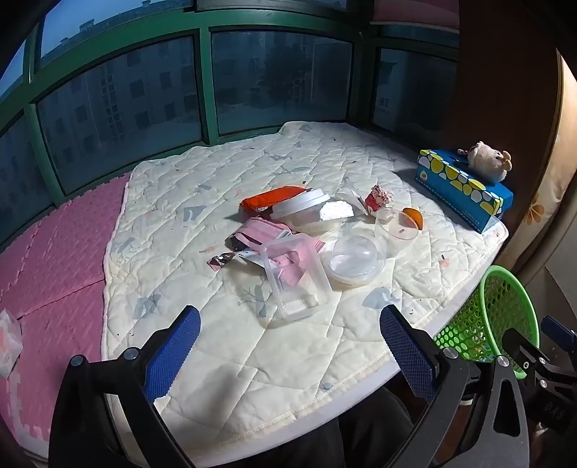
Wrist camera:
Input: Quick check: how far is the spot at pixel column 173, row 202 from the spot at pixel column 385, row 116, in inches?
Output: 34.8 in
Input: orange wrapper visible?
Output: Yes
Input: Find a quilted mat. Give the pixel, then the depth in inches.
Output: column 224, row 173, 19.1 in
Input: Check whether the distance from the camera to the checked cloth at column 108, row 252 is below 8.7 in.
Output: Not in this picture
